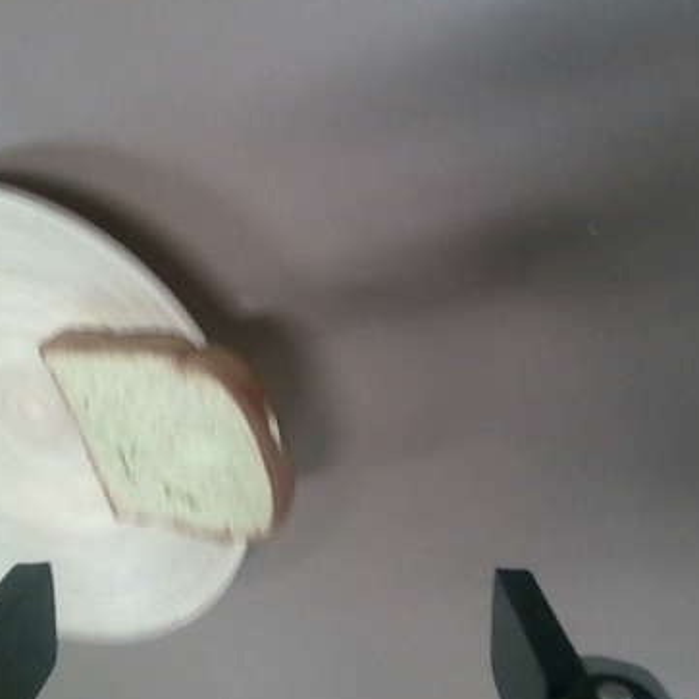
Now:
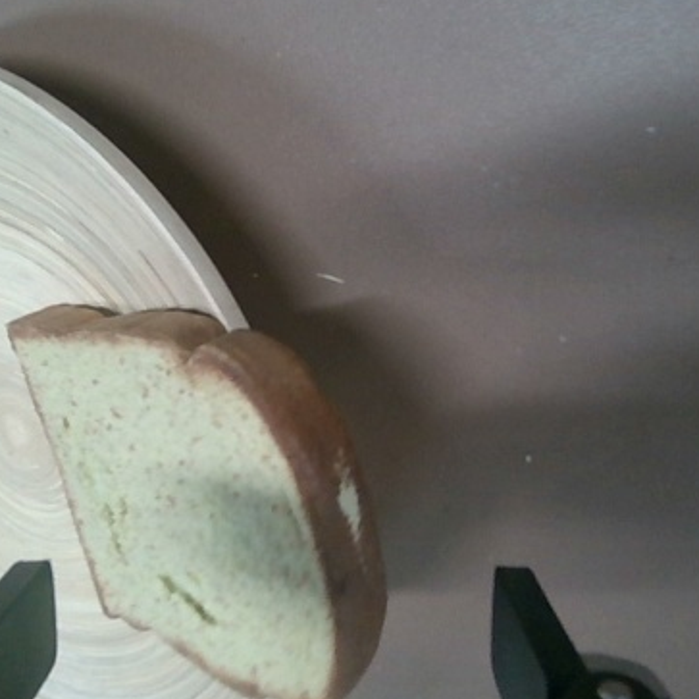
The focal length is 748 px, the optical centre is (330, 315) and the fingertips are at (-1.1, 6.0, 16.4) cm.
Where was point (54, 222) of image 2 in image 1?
[58, 277]
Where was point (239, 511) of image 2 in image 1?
[215, 443]
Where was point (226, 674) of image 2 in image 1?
[214, 531]
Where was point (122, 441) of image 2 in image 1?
[134, 412]
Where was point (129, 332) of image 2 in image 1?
[140, 349]
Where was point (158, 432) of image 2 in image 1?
[161, 405]
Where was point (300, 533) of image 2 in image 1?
[252, 448]
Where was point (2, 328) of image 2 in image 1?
[20, 344]
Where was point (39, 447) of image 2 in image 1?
[53, 419]
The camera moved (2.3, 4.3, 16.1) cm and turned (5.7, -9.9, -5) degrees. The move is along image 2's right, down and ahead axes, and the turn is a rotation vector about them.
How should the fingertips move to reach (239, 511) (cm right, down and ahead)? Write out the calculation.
Same point in image 1: (215, 443)
Lens distortion: small
Without the rotation = (215, 443) rotated by (-5.7, 9.9, 5) degrees = (330, 514)
Parallax in x = 330 - 239 = 91 px
Pixels from centre = 330 - 330 = 0 px
Depth = (focal length * move right - pixels from centre * move ahead) / parallax = (748 * 2.3 - 0 * 16.1) / 91 = (1720.4 - 0) / 91 = 1720.4 / 91 = 18.9 cm
Right of the camera = (x - centre x) * depth / focal length = (239 - 330) * 18.9 / 748 = -2.3 cm
Down from the camera = (y - centre y) * depth / focal length = (511 - 315) * 18.9 / 748 = 5.0 cm
From the fingertips = (right, down, depth) - fingertips = (-2.3, 5.0, 18.9) - (-1.1, 6.0, 16.4) = (-1.2, -1.0, 2.5) cm
Would the fingertips close on that exact spot? no
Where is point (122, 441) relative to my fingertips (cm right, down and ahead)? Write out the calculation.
Same point in image 1: (134, 412)
Lens distortion: small
Without the rotation = (134, 412) rotated by (-5.7, 9.9, 5) degrees = (255, 473)
Parallax in x = 255 - 122 = 133 px
Pixels from centre = 255 - 330 = -75 px
Depth = (focal length * move right - pixels from centre * move ahead) / parallax = (748 * 2.3 - (-75) * 16.1) / 133 = (1720.4 - (-1207.5)) / 133 = 2927.9 / 133 = 22.0 cm
Right of the camera = (x - centre x) * depth / focal length = (122 - 330) * 22.0 / 748 = -6.1 cm
Down from the camera = (y - centre y) * depth / focal length = (441 - 315) * 22.0 / 748 = 3.7 cm
From the fingertips = (right, down, depth) - fingertips = (-6.1, 3.7, 22.0) - (-1.1, 6.0, 16.4) = (-5.0, -2.3, 5.6) cm
Would the fingertips close on that exact spot? no
